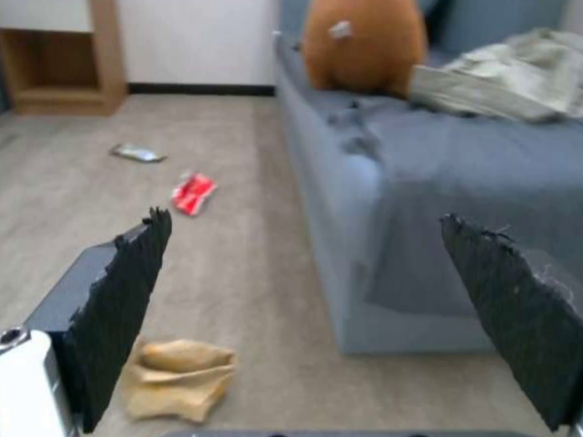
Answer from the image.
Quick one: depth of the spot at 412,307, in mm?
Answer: ~499 millimetres
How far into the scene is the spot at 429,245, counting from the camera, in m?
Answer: ~0.462 metres
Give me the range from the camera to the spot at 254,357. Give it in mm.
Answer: ~615 millimetres
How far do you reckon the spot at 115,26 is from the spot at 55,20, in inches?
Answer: ~12.1 inches
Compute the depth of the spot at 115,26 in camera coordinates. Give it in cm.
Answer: ~159.7 centimetres
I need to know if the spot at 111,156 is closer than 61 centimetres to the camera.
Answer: no
